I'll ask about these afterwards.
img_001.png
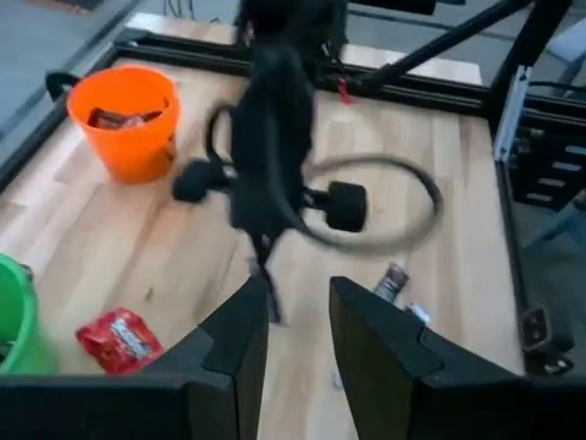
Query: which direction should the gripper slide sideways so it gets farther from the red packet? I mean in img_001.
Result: right
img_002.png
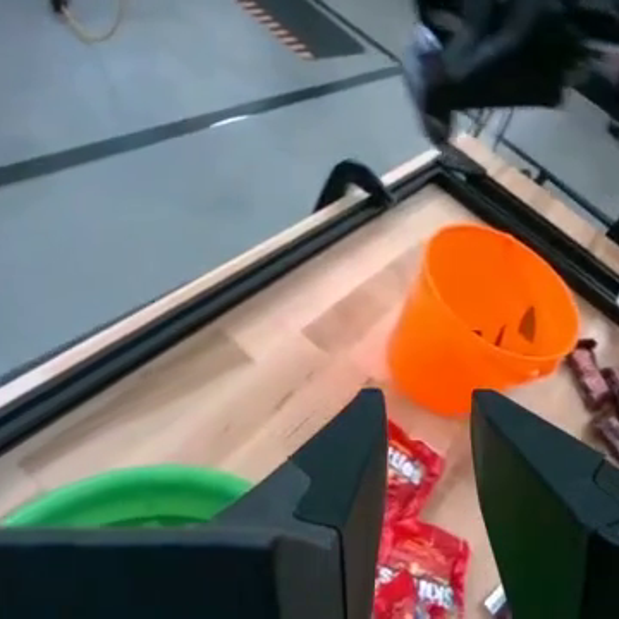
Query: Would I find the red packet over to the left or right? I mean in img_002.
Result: right
